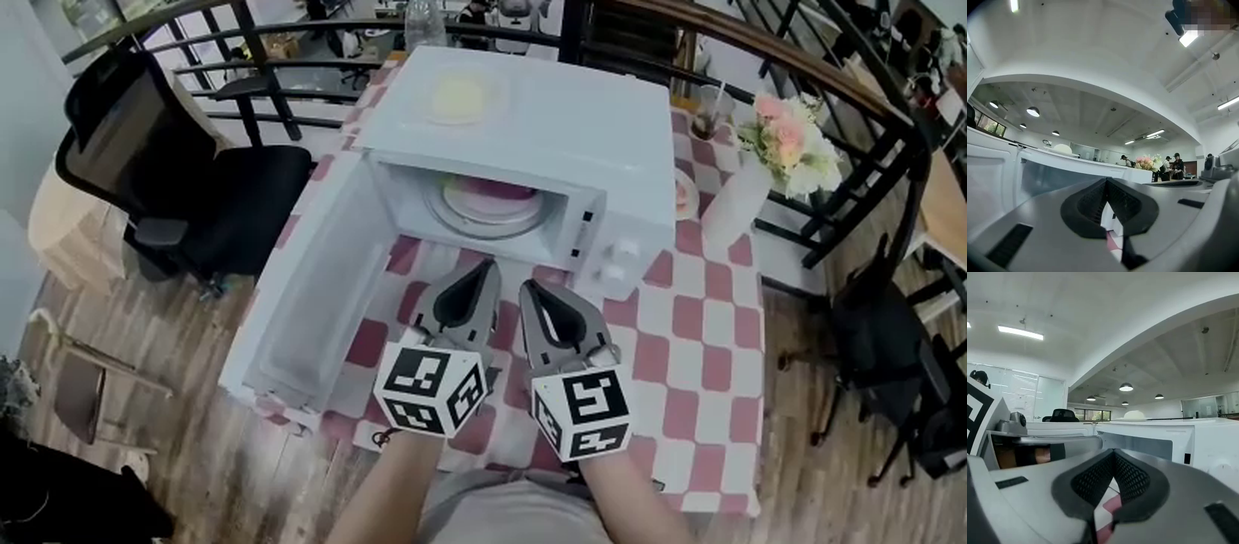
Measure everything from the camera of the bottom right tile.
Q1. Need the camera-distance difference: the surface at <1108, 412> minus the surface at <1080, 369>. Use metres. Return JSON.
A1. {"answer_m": 3.11}

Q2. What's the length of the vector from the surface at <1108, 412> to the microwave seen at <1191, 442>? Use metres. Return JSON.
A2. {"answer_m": 5.72}

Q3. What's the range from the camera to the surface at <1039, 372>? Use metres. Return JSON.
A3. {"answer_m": 2.83}

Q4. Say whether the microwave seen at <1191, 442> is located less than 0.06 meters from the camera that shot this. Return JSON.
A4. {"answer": false}

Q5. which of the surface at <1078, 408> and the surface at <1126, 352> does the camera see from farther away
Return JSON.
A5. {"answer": "surface at <1078, 408>"}

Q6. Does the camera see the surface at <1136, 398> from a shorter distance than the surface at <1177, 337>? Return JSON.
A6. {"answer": false}

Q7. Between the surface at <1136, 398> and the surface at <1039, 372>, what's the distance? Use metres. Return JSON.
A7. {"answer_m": 5.12}

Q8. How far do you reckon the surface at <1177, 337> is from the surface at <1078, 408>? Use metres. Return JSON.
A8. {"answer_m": 5.28}

